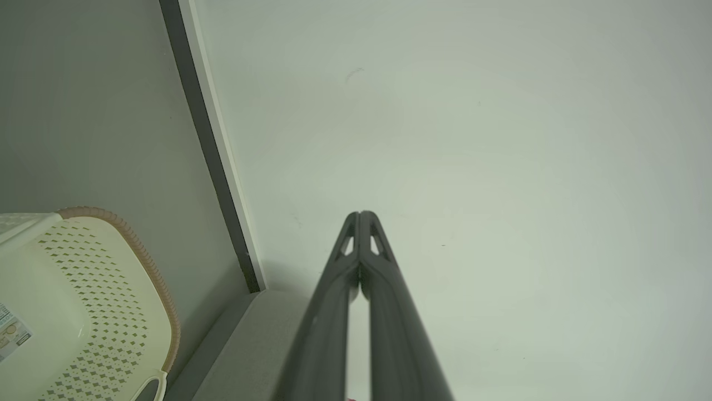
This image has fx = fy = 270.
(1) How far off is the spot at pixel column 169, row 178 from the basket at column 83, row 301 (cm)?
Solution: 28.0 cm.
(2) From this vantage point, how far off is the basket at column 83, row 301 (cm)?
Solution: 36.7 cm.
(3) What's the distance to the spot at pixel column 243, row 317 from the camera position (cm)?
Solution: 65.3 cm.
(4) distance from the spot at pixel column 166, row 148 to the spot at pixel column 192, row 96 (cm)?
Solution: 12.6 cm.
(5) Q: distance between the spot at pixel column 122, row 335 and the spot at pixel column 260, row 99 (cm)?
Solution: 47.4 cm.
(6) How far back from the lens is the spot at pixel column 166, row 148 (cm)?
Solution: 55.1 cm.
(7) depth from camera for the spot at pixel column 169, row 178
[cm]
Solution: 56.4 cm.
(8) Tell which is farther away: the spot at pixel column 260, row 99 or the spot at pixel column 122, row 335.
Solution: The spot at pixel column 260, row 99.
